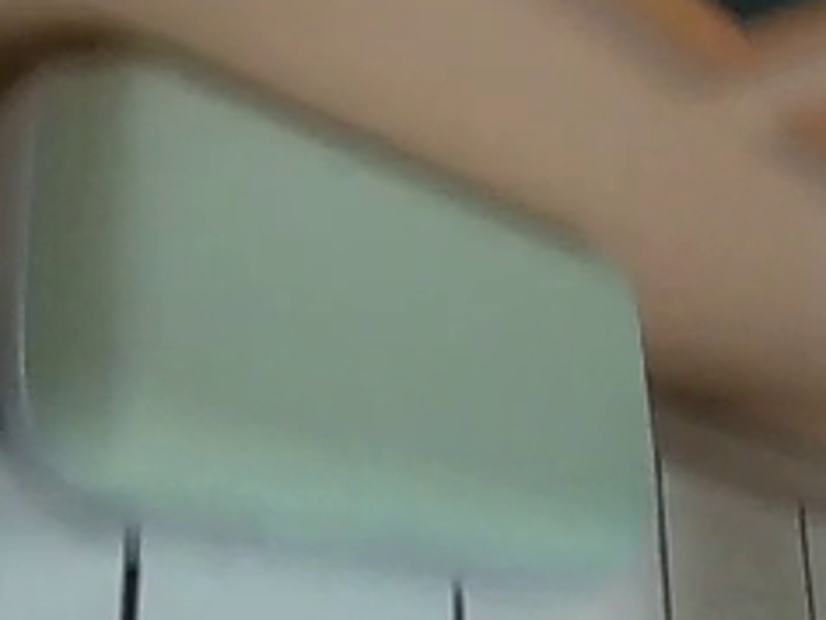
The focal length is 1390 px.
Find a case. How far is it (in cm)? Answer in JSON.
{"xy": [306, 359], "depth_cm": 23.8}
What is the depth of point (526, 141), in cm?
27.0
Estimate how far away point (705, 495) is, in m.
0.426
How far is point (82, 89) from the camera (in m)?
0.223
